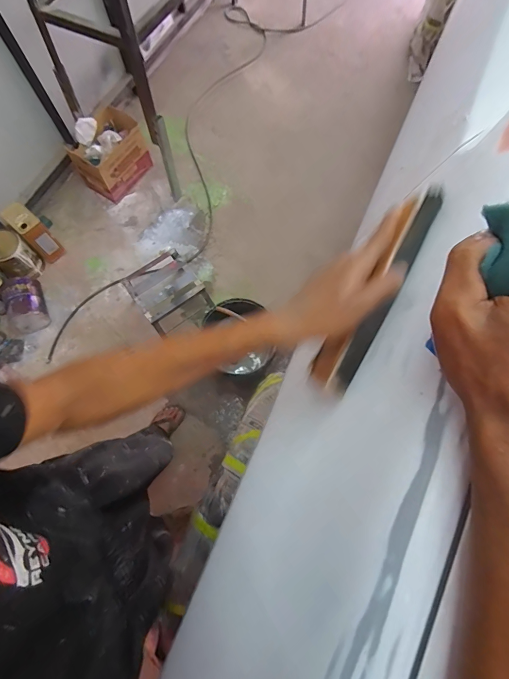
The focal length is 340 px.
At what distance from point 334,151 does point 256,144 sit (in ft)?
1.50

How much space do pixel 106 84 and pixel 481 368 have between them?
2.25 metres

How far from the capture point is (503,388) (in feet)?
0.61

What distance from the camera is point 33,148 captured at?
1391mm

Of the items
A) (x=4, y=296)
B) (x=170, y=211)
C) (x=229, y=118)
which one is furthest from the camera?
(x=229, y=118)

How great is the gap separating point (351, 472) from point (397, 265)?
0.21 meters

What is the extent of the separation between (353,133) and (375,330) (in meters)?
2.03

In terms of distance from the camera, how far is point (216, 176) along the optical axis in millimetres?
1898

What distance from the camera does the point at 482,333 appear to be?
18.9 centimetres

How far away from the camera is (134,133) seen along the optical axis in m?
1.67

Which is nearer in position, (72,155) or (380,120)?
(72,155)

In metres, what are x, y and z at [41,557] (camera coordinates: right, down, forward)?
(-0.166, 0.170, 0.264)

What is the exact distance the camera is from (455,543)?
8.71 inches

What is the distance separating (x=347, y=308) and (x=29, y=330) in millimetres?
1670

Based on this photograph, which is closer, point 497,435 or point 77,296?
point 497,435

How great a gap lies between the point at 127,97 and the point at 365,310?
7.460 ft

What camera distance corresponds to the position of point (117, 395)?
36.7 centimetres

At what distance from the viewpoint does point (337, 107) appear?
2012 millimetres

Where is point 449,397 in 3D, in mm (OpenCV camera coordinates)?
(142, 42, 247)

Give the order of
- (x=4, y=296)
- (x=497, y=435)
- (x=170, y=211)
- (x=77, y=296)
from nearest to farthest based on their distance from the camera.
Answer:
1. (x=497, y=435)
2. (x=4, y=296)
3. (x=77, y=296)
4. (x=170, y=211)

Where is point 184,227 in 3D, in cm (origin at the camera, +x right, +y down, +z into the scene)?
(-37.1, -59.4, 178.9)

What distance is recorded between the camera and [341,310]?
34.0 cm
